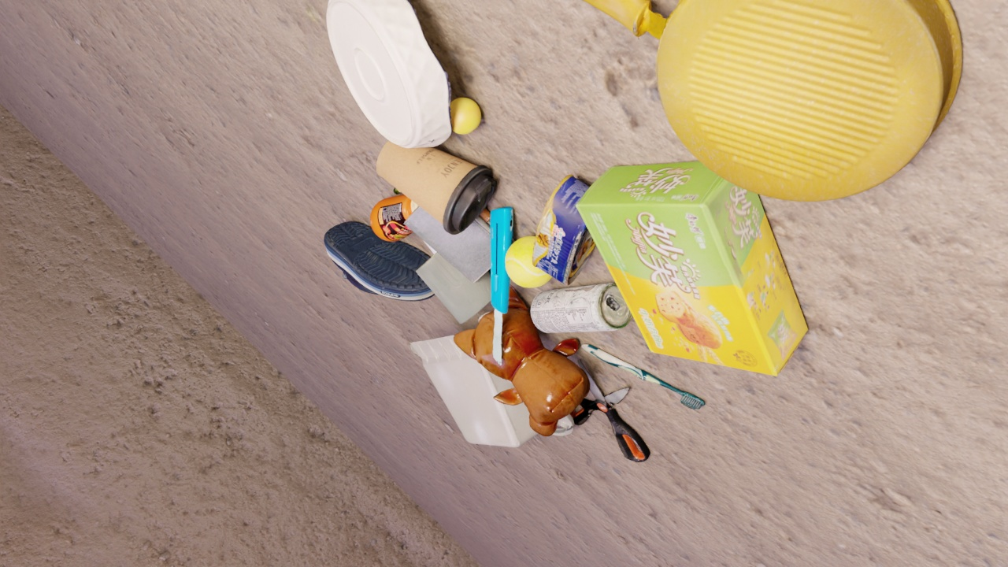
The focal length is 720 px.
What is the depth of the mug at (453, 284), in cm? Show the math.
Opposite edges: (434, 254), (481, 310)
Real size across the line of sight ≈ 11.0 cm
Size in pixels = √((481 − 434)² + (310 − 254)²) = 73 px
Depth = focal length × real size ÷ size in pixels = 720 × 11.0 ÷ 73 = 108.5 cm
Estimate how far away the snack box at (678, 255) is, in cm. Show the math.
Opposite edges: (659, 163), (765, 374)
Real size across the line of sight ≈ 23.2 cm
Size in pixels = √((765 − 659)² + (374 − 163)²) = 236 px
Depth = focal length × real size ÷ size in pixels = 720 × 23.2 ÷ 236 = 70.8 cm
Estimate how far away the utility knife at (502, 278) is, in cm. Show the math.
Opposite edges: (501, 208), (501, 365)
Real size across the line of sight ≈ 20.7 cm
Size in pixels = 365 − 208 = 157 px
Depth = focal length × real size ÷ size in pixels = 720 × 20.7 ÷ 157 = 94.9 cm
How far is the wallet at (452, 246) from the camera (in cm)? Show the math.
Opposite edges: (416, 209), (489, 270)
Real size across the line of sight ≈ 12.9 cm
Size in pixels = √((489 − 416)² + (270 − 209)²) = 95 px
Depth = focal length × real size ÷ size in pixels = 720 × 12.9 ÷ 95 = 97.8 cm
